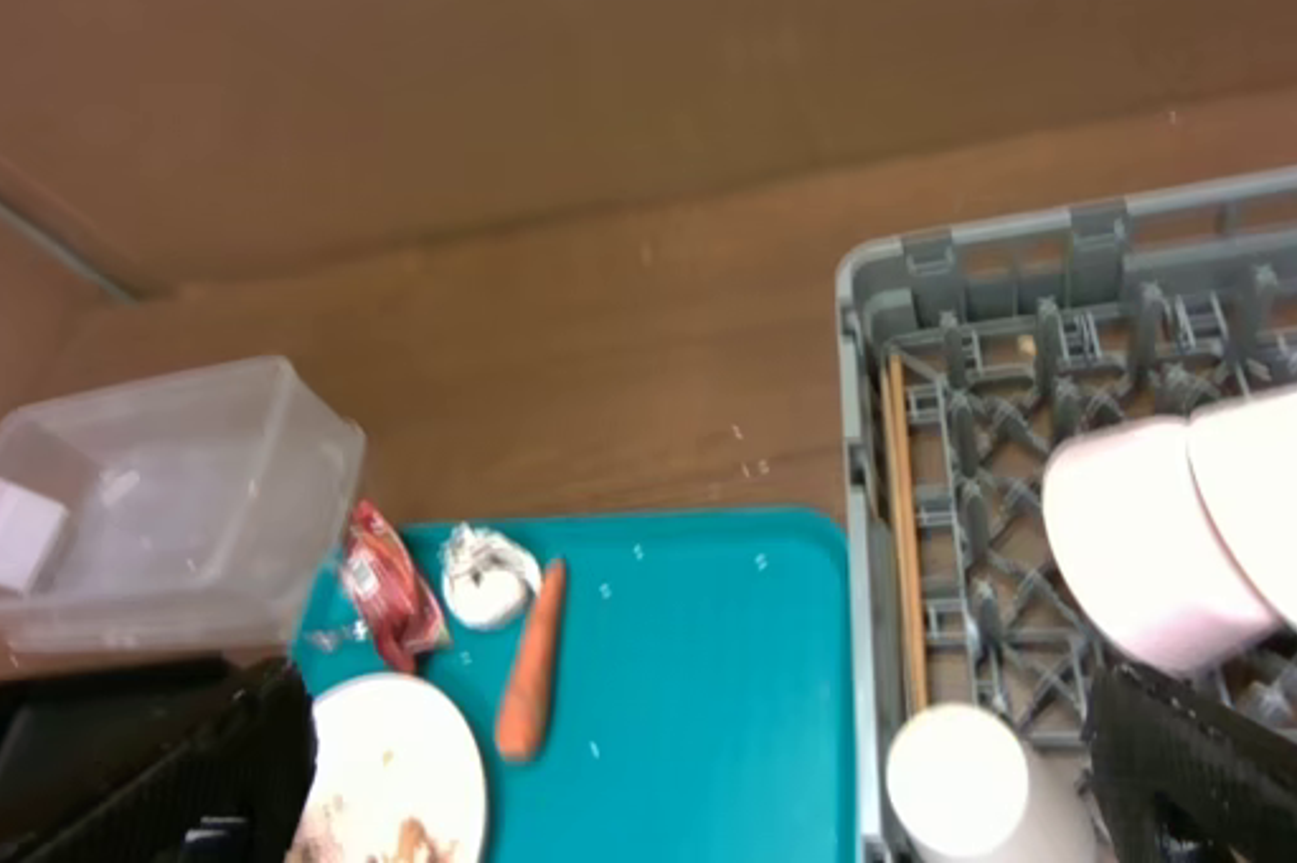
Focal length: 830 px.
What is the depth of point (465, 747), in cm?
50.4
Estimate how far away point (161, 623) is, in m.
0.610
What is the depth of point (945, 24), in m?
0.582
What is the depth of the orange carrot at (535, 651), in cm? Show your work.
Physical size ≈ 12.7 cm
Edge pixels: (514, 760), (553, 561)
Size in the image = √((553 − 514)² + (760 − 561)²) = 203 px
Distance = focal length × physical size ÷ size in the image = 830 × 12.7 ÷ 203 = 51.9 cm
